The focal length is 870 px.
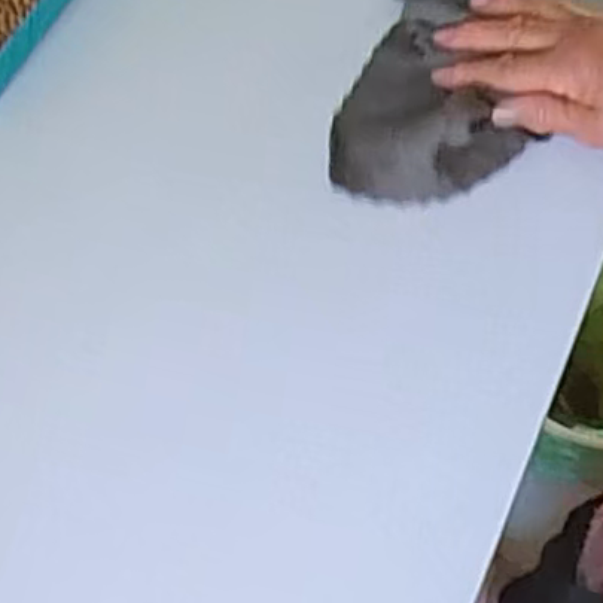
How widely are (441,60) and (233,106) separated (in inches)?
5.32

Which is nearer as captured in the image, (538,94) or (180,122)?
(538,94)

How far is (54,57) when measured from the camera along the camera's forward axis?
544mm

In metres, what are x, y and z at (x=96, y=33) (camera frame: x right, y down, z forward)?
(-0.132, -0.173, 0.546)

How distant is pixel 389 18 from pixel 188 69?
5.24 inches

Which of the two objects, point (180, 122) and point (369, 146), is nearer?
point (369, 146)

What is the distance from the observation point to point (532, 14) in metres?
0.532

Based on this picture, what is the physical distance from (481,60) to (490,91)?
0.023 meters

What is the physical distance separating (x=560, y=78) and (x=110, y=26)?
0.899 ft

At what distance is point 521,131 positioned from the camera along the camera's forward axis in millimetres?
536

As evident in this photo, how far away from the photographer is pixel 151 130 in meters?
0.578

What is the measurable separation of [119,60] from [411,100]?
0.619 feet

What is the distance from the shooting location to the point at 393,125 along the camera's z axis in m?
0.520

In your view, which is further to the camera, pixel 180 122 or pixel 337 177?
pixel 180 122

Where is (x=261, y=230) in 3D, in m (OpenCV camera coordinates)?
(-0.028, -0.050, 0.605)

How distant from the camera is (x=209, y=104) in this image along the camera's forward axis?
57.4 cm

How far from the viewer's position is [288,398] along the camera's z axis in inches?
24.61

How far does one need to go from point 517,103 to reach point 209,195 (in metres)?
0.206

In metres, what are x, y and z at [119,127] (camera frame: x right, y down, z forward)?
(-0.122, -0.117, 0.572)

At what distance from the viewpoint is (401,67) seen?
54.9 cm

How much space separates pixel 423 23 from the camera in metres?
0.557
